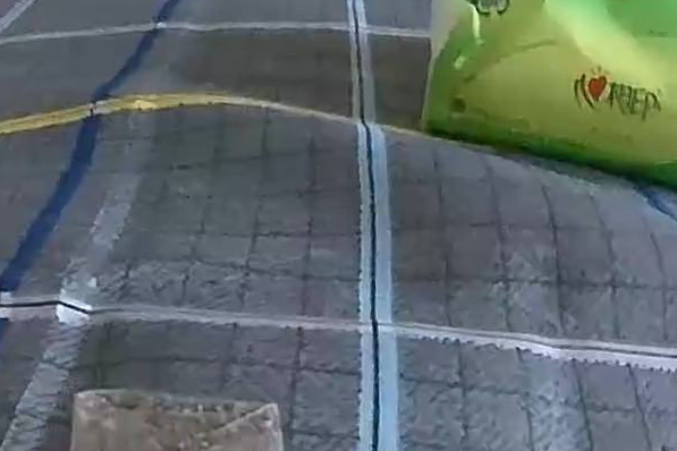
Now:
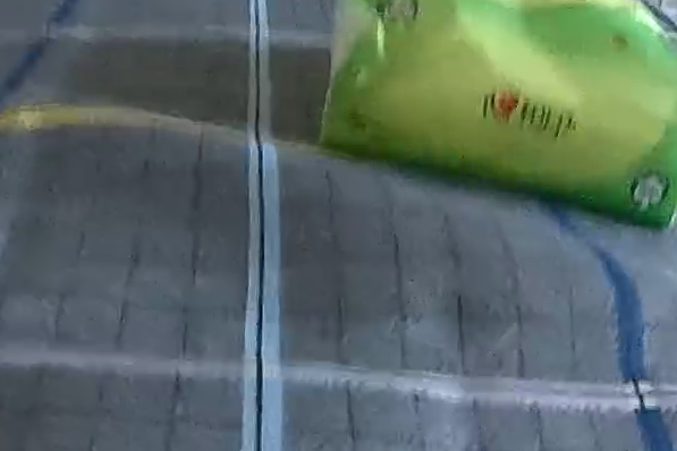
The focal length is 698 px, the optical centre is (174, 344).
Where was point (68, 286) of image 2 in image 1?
[192, 252]
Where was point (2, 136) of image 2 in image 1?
[121, 119]
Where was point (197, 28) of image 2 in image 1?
[299, 22]
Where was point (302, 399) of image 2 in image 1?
[415, 354]
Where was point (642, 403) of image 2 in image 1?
out of view
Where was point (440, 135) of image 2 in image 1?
[535, 117]
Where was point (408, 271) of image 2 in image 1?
[510, 240]
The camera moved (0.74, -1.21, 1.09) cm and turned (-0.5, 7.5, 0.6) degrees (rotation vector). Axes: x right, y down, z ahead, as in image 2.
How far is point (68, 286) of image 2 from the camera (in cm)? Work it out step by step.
Same point in image 1: (192, 252)
Lens distortion: small
Without the rotation = (192, 252) rotated by (0.5, -7.5, -0.6) degrees = (99, 246)
Parallax in y = 246 - 286 = -40 px
Pixels from centre = 246 - 344 = -98 px
Depth = (focal length · move down - pixels from centre · move ahead) / parallax = (698 · (-1.21) - (-98) · 1.09) / (-40) = (-844.58 - (-106.82)) / (-40) = -737.76 / (-40) = 18.4 cm
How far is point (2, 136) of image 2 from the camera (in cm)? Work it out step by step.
Same point in image 1: (121, 119)
Lens distortion: too large to triangulate
Depth by eye ≈ 24.5 cm
